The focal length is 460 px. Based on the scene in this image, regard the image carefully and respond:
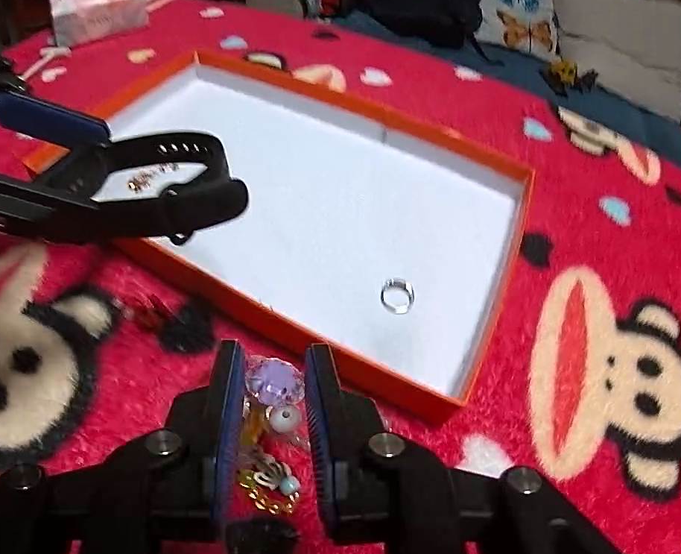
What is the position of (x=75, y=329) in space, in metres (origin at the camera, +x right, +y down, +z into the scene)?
(-0.140, 0.031, 0.215)

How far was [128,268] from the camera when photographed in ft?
0.808

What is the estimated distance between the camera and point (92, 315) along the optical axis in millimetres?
223

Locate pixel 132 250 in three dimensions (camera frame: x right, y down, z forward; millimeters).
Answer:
(-118, -14, 241)

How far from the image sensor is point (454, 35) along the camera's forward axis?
1.254 metres

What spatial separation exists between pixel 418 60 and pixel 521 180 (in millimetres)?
228

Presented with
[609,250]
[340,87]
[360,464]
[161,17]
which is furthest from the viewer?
[161,17]

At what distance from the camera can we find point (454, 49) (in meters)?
1.302

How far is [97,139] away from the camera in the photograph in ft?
0.602

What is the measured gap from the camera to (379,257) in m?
0.274

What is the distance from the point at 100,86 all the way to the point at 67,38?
13.3 cm

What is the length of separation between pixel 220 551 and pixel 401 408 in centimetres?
10.8

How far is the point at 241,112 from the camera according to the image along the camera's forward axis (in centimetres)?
34.9

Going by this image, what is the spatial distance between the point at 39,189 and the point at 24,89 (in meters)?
0.072

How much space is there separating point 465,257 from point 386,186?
0.076m

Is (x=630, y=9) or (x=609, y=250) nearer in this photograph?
(x=609, y=250)

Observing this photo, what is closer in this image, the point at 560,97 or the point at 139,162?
the point at 139,162

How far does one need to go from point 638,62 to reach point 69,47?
1.778 m

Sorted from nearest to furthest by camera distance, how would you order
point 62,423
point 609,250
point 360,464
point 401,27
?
point 360,464 < point 62,423 < point 609,250 < point 401,27

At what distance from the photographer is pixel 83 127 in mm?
176

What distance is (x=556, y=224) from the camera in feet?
1.033

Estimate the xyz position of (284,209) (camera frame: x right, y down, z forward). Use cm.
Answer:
(-3.5, -4.3, 28.8)
